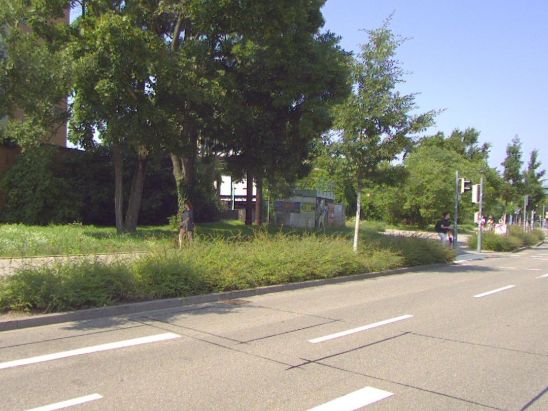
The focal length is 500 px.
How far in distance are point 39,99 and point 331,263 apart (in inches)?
308

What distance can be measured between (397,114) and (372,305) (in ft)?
24.0

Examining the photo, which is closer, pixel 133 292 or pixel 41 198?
pixel 133 292

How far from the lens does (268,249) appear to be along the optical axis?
38.1ft

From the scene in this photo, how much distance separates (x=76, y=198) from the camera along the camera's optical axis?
87.5 feet

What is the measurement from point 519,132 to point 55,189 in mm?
25824

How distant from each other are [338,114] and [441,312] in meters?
8.57

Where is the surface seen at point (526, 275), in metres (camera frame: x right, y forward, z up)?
(6.81, 15.25, -1.87)

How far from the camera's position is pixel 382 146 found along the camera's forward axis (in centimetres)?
1500

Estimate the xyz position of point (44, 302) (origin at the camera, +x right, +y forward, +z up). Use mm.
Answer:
(-3429, 7098, -1403)

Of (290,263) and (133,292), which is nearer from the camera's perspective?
(133,292)

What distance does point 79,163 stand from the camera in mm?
29071

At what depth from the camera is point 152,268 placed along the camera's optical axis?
9086mm

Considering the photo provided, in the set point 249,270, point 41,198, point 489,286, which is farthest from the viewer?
point 41,198

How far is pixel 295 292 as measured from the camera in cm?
1066

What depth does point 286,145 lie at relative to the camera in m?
20.1

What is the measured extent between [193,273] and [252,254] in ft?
6.41

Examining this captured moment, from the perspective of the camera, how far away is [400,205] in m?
60.1

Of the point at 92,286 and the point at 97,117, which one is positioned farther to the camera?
the point at 97,117

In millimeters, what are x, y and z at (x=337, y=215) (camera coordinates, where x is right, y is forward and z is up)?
(4395, 37293, -724)

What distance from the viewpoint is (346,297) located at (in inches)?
402

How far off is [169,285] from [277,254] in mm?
3428

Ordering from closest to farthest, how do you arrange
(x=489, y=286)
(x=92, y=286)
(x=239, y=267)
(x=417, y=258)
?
(x=92, y=286), (x=239, y=267), (x=489, y=286), (x=417, y=258)
